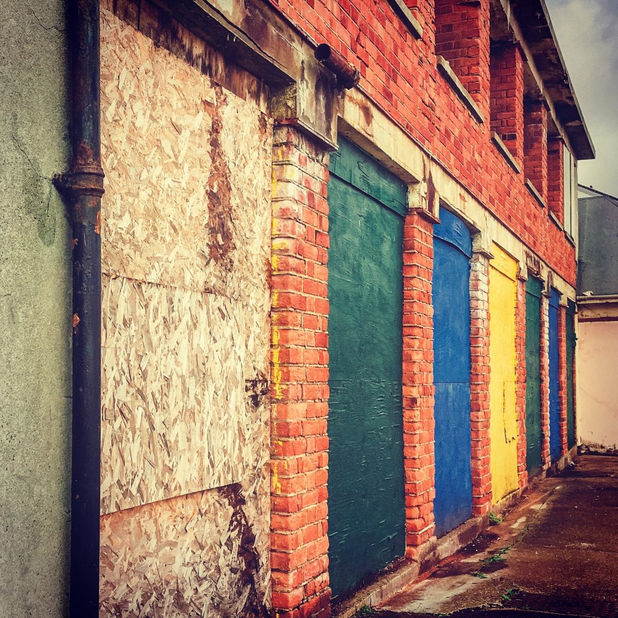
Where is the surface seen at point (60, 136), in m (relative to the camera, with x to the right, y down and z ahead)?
(-0.78, -0.54, 2.47)

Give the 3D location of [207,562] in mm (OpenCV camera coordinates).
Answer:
(-426, 1063, 3285)

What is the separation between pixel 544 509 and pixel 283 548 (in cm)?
614

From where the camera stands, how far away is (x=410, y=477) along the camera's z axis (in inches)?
225

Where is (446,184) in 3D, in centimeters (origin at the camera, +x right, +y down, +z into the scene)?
(118, -107, 673)

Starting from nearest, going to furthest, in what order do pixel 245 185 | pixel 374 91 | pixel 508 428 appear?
pixel 245 185
pixel 374 91
pixel 508 428

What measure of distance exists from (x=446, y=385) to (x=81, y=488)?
4.89m

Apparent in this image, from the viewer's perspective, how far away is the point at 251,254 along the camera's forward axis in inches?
145

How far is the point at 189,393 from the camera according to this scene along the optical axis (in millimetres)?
3182

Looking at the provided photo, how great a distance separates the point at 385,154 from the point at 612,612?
10.3ft

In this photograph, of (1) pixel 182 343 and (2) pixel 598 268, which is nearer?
(1) pixel 182 343

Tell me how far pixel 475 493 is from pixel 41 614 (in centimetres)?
610

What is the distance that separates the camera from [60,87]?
97.6 inches

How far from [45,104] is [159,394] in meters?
1.14

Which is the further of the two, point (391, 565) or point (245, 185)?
point (391, 565)

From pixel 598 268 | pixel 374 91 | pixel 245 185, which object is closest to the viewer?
pixel 245 185

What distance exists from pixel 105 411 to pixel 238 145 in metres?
1.49

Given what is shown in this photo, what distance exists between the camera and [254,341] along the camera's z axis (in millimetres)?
3695

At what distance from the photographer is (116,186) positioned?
2.79 meters

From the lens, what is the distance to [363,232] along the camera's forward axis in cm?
508

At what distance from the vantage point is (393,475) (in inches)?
216

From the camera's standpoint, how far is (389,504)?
5406mm

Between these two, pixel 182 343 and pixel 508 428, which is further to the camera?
pixel 508 428
